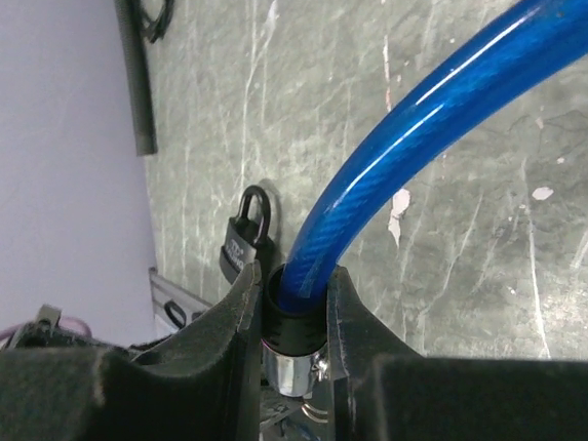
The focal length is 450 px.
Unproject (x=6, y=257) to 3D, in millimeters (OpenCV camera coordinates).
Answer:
(-378, 49, 604)

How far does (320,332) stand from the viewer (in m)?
0.087

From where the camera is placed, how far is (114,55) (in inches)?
25.85

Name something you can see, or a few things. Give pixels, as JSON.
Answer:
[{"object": "blue cable", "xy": [449, 109]}]

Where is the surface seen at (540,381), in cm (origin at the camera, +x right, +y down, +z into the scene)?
(1.8, 1.2, 3.2)

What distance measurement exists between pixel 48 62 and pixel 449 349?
630 millimetres

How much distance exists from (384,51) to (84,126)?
53.2cm

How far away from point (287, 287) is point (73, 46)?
2.140 ft

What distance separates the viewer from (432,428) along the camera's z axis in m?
0.030

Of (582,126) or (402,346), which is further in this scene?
(582,126)

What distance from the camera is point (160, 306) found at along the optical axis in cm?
67.7

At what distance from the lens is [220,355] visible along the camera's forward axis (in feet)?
0.243

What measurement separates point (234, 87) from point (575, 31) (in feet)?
1.171

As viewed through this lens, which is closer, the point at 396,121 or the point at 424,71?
the point at 396,121

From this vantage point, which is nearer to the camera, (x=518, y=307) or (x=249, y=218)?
(x=518, y=307)

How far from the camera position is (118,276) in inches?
26.80

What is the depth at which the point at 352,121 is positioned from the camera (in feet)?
0.881

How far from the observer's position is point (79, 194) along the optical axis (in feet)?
2.112
